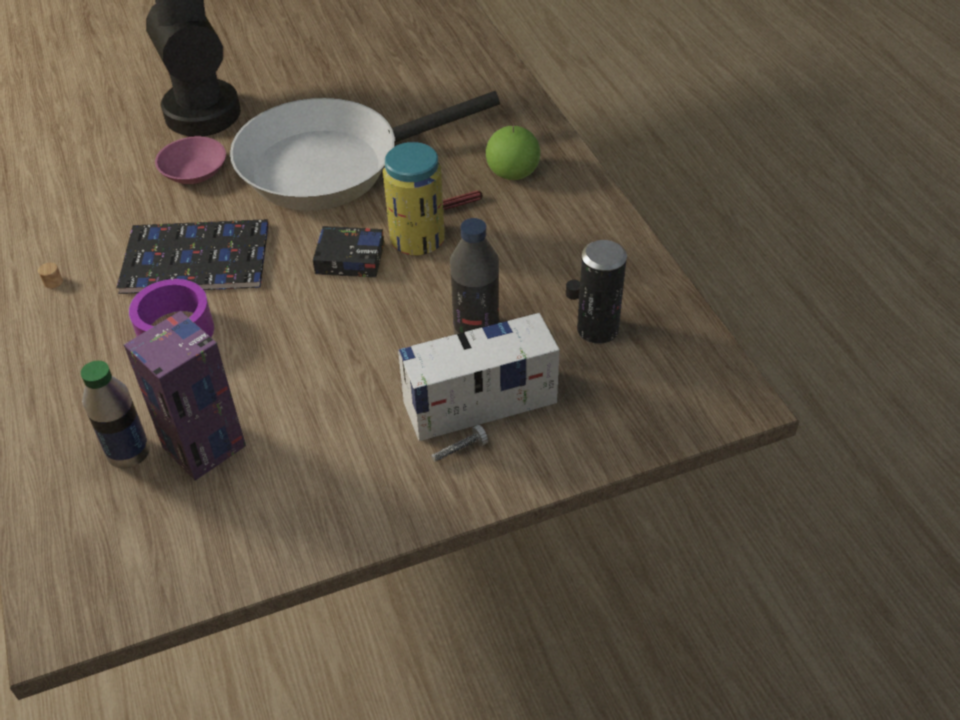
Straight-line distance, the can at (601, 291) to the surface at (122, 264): 2 ft.
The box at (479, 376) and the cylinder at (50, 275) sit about 2 ft from each other.
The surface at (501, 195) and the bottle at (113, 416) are 2 ft apart.
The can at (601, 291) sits 4 ft from the camera.
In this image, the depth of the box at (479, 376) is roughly 4 ft.
